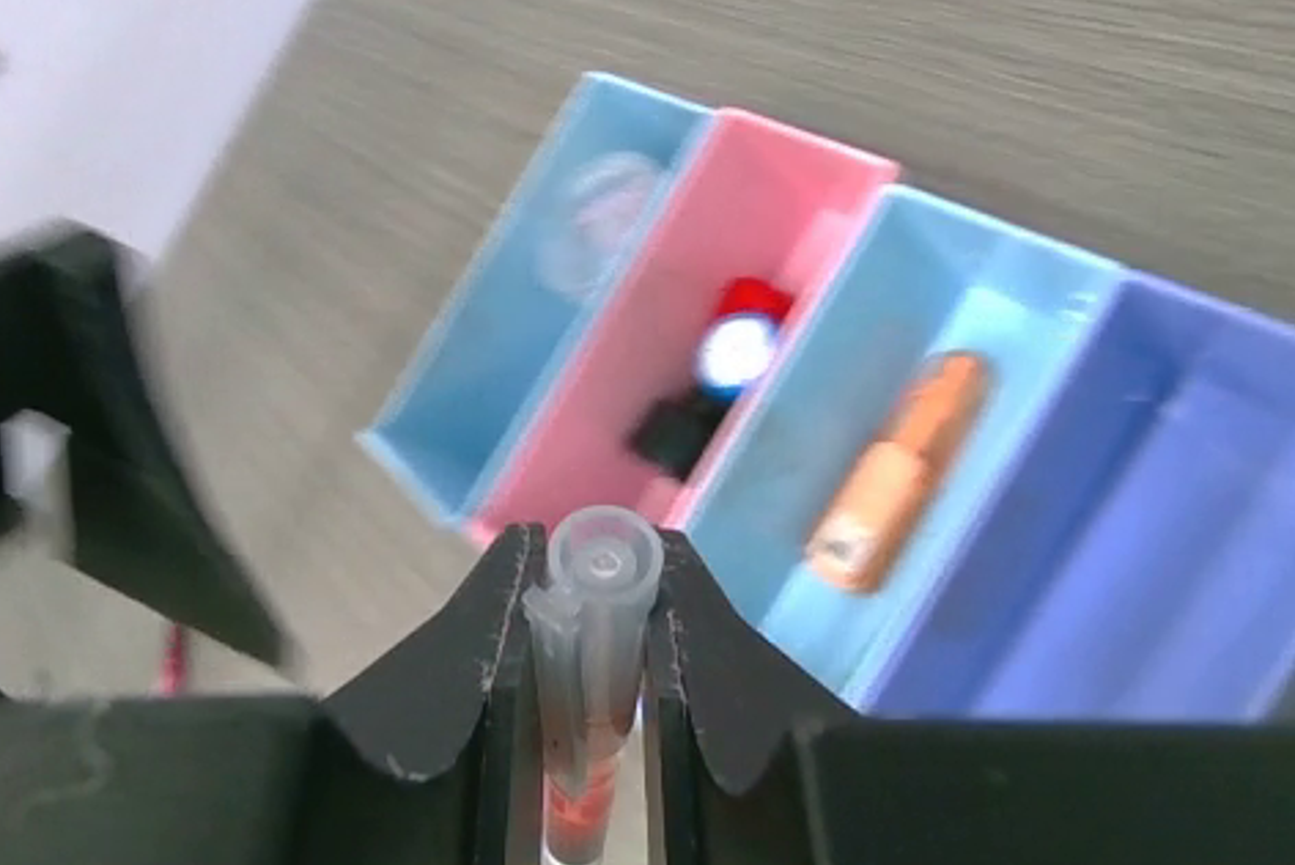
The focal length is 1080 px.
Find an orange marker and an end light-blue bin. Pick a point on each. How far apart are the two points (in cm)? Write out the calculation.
Orange marker: pixel (893, 484), depth ≈ 33.7 cm
End light-blue bin: pixel (525, 300), depth ≈ 42.7 cm
Offset across the image ≈ 14.0 cm
Depth offset = 42.7 − 33.7 = 9.0 cm
Straight-line distance = √(offset across the image² + depth offset²) = √(14.0² + 9.0²) = 16.6 cm
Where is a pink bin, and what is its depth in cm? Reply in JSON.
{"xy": [769, 201], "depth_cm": 38.1}
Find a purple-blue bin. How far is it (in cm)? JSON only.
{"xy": [1222, 462], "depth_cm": 29.4}
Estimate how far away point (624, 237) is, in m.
0.405
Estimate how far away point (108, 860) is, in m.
0.031
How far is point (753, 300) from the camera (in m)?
0.365
